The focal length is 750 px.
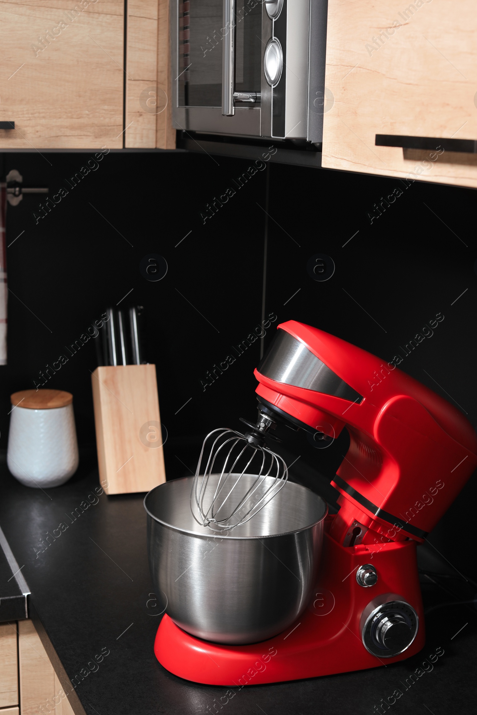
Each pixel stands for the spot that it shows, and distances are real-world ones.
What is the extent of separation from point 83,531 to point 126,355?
41 cm

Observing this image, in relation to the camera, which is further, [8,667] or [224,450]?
[224,450]

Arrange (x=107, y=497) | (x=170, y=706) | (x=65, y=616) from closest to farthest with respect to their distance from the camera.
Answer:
(x=170, y=706) → (x=65, y=616) → (x=107, y=497)

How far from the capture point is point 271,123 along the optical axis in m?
0.87

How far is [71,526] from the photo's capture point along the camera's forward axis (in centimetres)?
140

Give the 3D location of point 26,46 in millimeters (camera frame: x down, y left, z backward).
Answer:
(-496, 338, -1184)

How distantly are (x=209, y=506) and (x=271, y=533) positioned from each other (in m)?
0.10

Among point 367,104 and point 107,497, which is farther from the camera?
point 107,497

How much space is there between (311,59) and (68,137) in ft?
1.80

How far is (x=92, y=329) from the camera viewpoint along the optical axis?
1.70 m

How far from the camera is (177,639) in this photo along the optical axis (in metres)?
0.96

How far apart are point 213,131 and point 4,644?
2.74ft

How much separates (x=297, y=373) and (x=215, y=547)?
8.8 inches

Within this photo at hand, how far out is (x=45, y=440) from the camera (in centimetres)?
152

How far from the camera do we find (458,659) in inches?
40.1

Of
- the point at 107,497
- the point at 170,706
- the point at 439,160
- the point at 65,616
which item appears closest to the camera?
the point at 439,160

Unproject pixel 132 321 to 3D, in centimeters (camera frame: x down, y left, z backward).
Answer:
(-8, 23, -165)

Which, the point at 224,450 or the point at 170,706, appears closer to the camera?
the point at 170,706

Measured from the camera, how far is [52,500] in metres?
1.51

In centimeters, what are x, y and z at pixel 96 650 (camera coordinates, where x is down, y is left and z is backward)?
(40, 19, -101)

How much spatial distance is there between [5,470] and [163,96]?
870 mm

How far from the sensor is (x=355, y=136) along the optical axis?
0.75 m

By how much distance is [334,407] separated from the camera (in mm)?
883
